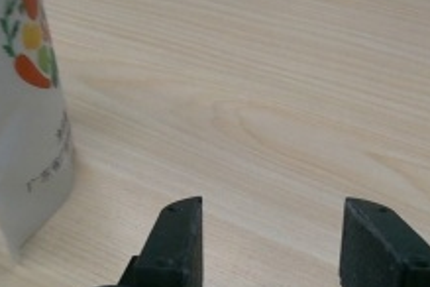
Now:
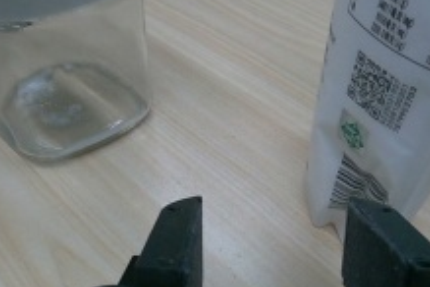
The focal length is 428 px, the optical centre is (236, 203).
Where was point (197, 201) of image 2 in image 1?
on the gripper
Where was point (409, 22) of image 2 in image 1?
out of view
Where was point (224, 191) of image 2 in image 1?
out of view
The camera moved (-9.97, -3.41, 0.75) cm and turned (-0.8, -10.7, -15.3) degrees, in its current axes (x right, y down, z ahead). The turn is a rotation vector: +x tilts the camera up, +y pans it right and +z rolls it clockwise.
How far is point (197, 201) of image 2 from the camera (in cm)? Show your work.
Same point in image 1: it moves with the camera, so can't triangulate
Depth by eye ≈ 10.4 cm
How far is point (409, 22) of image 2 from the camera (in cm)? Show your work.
Same point in image 1: out of view, so can't triangulate
Depth by eye ≈ 9.8 cm
